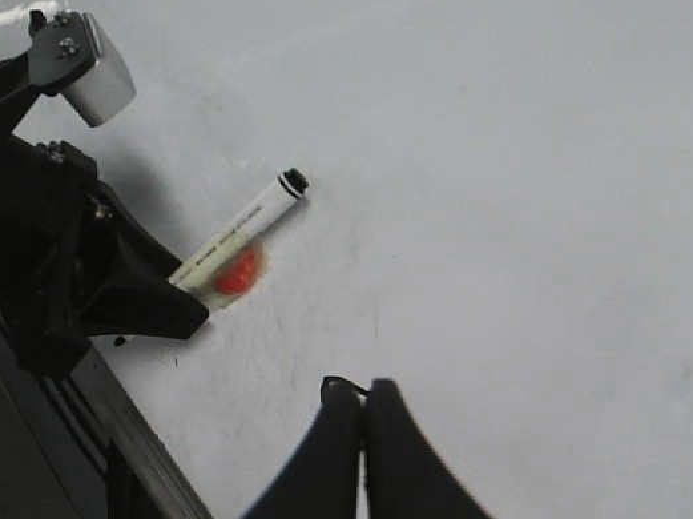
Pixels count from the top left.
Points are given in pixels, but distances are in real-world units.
point [69, 414] ↔ point [12, 181] distance	363 mm
point [69, 414] depth estimate	580 mm
point [337, 228] camera range	342 mm
